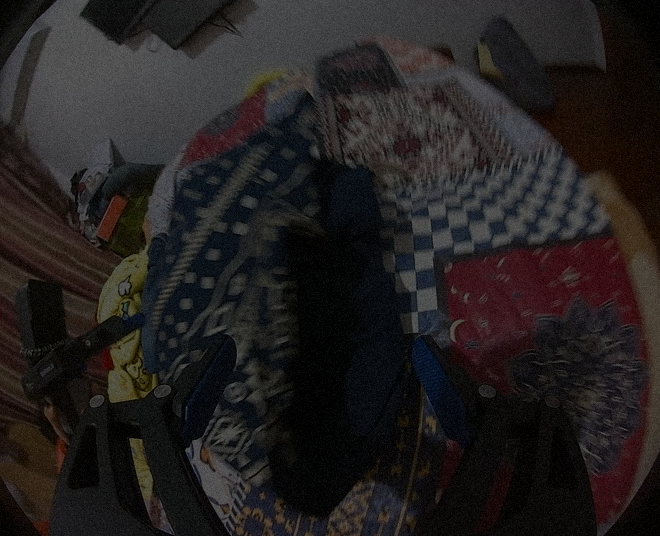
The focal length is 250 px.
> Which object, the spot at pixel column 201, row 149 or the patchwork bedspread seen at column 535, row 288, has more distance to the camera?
the spot at pixel column 201, row 149
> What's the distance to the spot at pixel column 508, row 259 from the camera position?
~11.7 cm
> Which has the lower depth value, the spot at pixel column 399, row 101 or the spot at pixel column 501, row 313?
the spot at pixel column 501, row 313
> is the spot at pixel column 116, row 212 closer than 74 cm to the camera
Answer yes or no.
no
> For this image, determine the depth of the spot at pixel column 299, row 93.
~30.5 cm
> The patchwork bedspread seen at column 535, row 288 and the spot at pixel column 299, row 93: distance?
~37.3 cm
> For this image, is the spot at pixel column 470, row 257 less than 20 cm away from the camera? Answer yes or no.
yes
